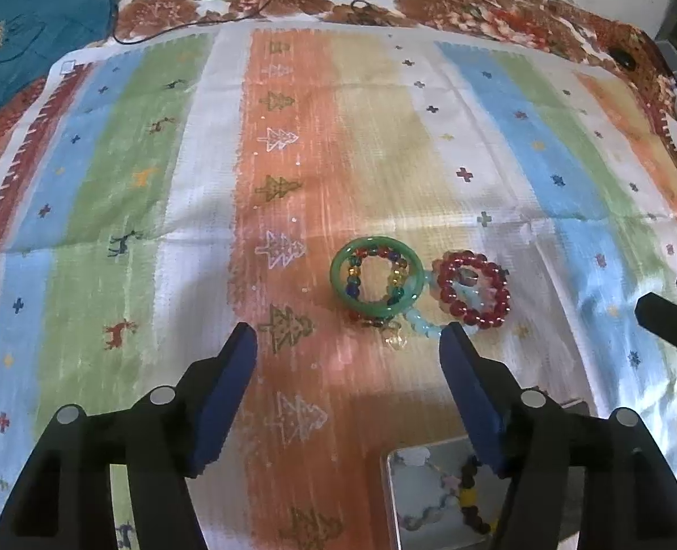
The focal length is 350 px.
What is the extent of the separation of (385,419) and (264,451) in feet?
0.286

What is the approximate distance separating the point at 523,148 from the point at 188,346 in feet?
1.400

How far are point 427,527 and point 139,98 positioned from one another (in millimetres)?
547

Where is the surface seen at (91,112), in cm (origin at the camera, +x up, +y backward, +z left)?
(21.4, -35.3, 34.7)

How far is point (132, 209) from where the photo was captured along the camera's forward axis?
286 mm

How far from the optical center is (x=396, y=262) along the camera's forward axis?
28.9 centimetres

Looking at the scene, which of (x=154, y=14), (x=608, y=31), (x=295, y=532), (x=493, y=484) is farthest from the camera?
(x=608, y=31)

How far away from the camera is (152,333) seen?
0.240m

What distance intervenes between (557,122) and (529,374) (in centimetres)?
40.1

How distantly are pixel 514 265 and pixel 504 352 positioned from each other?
0.085 m

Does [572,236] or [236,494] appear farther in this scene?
[572,236]

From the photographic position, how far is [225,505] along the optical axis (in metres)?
0.187

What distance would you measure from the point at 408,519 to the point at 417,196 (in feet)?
0.909

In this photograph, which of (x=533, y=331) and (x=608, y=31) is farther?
(x=608, y=31)

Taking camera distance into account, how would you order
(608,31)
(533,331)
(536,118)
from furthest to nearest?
1. (608,31)
2. (536,118)
3. (533,331)

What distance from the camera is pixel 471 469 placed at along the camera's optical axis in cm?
21.3

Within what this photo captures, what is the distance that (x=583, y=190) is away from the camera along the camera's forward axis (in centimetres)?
35.5

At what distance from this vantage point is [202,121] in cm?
34.5

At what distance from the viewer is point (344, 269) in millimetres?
283

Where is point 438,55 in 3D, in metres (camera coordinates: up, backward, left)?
(0.353, -0.468, -0.163)

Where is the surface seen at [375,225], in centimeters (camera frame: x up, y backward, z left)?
(4.3, -30.3, -3.2)

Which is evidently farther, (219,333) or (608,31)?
(608,31)

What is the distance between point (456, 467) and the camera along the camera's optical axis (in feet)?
0.699
